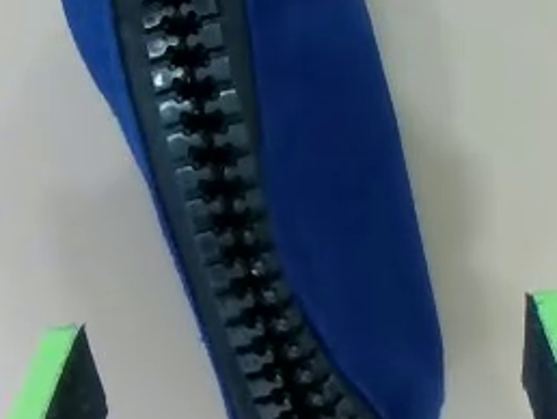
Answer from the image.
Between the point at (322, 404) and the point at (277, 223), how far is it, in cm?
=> 5.0 cm
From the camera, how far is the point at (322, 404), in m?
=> 0.201 m
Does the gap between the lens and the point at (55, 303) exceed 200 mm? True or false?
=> True
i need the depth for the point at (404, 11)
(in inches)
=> 10.6 in
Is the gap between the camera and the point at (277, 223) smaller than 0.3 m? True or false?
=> True
